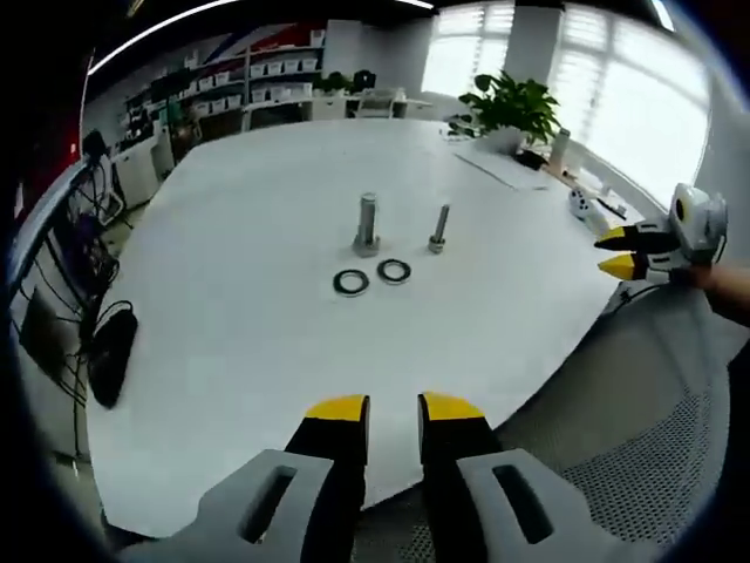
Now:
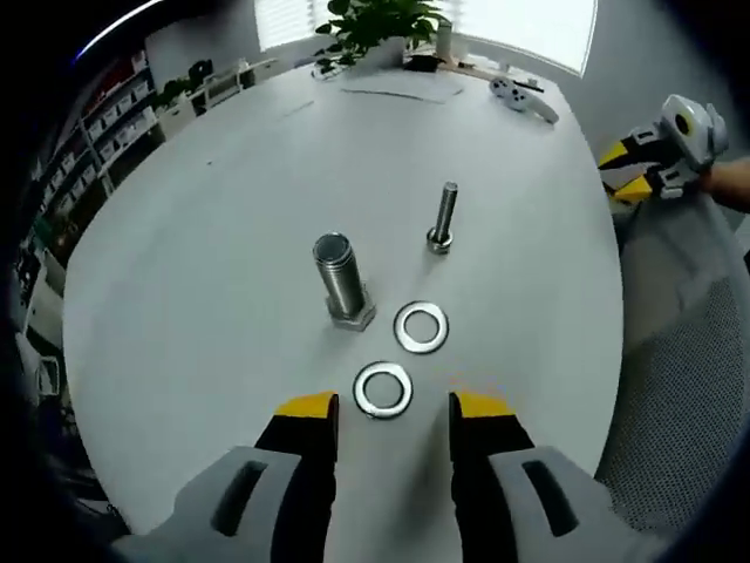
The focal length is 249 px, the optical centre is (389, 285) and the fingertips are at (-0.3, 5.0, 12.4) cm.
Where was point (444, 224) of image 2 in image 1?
[441, 231]
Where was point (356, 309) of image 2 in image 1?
[366, 242]
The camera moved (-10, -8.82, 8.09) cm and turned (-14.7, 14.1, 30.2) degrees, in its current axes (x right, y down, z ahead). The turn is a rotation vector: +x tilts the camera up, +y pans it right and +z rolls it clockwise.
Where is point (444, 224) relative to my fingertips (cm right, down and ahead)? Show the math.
Match in image 1: (441, 231)
Lens distortion: small
With the camera's turn undone = (441, 231) rotated by (14.7, -14.1, -30.2) degrees = (328, 157)
Shift in x = 328 - 444 = -116 px
Pixels from centre = 328 - 389 = -61 px
Depth = (focal length * move right - pixels from centre * move ahead) / shift = (249 * (-10) - (-61) * 8.09) / (-116) = (-2490 - (-493.49)) / (-116) = -1996.51 / (-116) = 17.2 cm
Right of the camera ~ 4.0 cm
Down from the camera ~ -4.4 cm
From the fingertips = (right, down, depth) - fingertips = (4.0, -4.4, 17.2) - (-0.3, 5.0, 12.4) = (4.3, -9.4, 4.8) cm
If I closed now, would that point be between the fingertips? no
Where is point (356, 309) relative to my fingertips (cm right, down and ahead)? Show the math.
Match in image 1: (366, 242)
Lens distortion: small
With the camera's turn undone = (366, 242) rotated by (14.7, -14.1, -30.2) degrees = (260, 207)
Shift in y = 207 - 309 = -102 px
Pixels from centre = 207 - 285 = -78 px
Depth = (focal length * move down - pixels from centre * move ahead) / shift = (249 * (-8.82) - (-78) * 8.09) / (-102) = (-2196.18 - (-631.02)) / (-102) = -1565.16 / (-102) = 15.3 cm
Right of the camera = (x - centre x) * depth / focal length = (356 - 389) * 15.3 / 249 = -2.0 cm
Down from the camera = (y - centre y) * depth / focal length = (309 - 285) * 15.3 / 249 = 1.5 cm
From the fingertips = (right, down, depth) - fingertips = (-2.0, 1.5, 15.3) - (-0.3, 5.0, 12.4) = (-1.7, -3.5, 2.9) cm
If I closed now, would that point be between the fingertips? no
